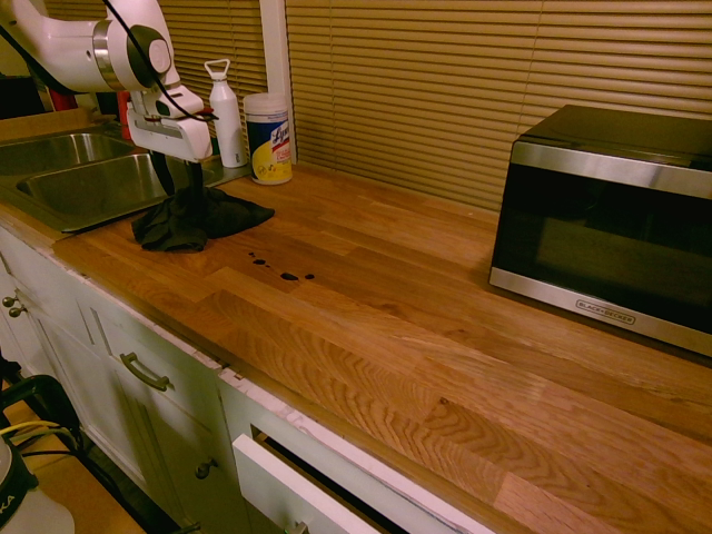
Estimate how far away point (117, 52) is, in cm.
61.6
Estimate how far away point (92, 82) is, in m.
0.644
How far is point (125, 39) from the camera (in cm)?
61.3
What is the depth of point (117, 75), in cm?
63.3
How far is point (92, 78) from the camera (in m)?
0.637
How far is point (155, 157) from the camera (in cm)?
85.4
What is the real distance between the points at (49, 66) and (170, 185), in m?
0.302
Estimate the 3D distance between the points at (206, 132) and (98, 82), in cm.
17.2
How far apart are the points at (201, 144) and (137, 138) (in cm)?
18.0
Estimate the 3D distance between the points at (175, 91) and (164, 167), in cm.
17.0
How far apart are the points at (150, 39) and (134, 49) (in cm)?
3.3
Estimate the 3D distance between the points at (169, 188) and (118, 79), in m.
0.278
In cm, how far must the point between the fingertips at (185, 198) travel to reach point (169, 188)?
4.3
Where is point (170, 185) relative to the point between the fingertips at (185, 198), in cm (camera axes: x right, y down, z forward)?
-3.3, -2.9, 1.0
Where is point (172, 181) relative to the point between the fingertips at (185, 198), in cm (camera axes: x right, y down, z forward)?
-2.9, -3.6, 1.2
